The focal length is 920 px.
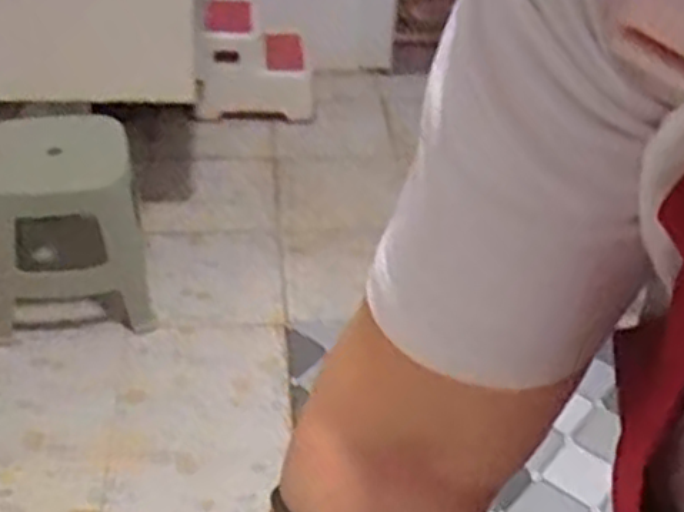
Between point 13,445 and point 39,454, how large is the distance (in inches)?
1.74

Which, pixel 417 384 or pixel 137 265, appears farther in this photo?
pixel 137 265

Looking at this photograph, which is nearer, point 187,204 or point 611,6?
point 611,6

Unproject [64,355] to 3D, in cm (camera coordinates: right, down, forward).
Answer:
(-51.2, 18.5, 167.9)

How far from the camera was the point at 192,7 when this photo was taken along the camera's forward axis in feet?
6.464

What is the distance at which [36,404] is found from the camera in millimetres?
1572

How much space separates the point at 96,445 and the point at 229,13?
4.365 ft

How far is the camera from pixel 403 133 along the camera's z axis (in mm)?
2515

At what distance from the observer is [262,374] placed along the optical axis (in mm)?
1693

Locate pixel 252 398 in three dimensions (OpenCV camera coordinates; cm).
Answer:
(-16.2, 25.8, 165.3)

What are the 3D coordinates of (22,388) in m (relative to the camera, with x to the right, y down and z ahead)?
(-0.561, 0.233, 1.591)

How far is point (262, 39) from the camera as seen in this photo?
2.516 meters

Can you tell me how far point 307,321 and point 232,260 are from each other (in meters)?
0.255

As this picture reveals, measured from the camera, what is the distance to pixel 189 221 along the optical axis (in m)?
2.062

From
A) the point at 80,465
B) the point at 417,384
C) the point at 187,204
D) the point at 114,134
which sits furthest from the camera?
the point at 187,204

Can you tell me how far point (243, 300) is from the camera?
6.104 ft

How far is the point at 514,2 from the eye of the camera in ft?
0.849

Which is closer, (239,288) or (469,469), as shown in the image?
(469,469)

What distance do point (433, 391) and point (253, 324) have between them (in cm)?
145.9

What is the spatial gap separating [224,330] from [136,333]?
17.1 centimetres

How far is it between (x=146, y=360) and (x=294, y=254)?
1.538 feet

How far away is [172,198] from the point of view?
6.868 ft

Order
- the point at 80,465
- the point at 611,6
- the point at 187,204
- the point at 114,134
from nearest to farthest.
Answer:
the point at 611,6
the point at 80,465
the point at 114,134
the point at 187,204
